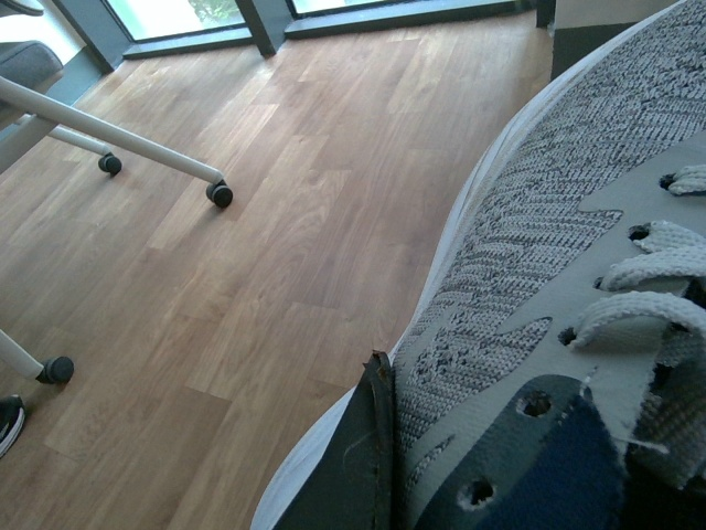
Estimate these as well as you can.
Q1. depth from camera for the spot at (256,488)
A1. 60.9 centimetres

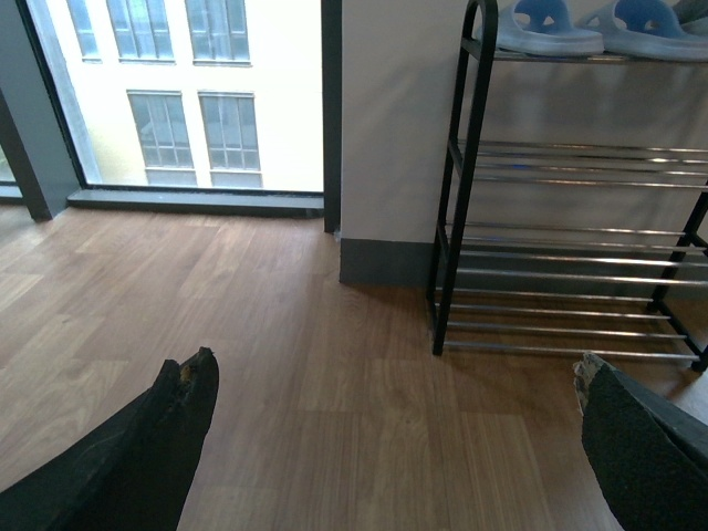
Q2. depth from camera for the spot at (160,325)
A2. 89.0 centimetres

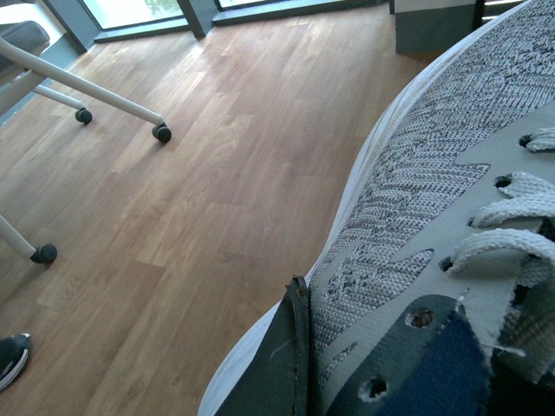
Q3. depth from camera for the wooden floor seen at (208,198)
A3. 88.5 centimetres

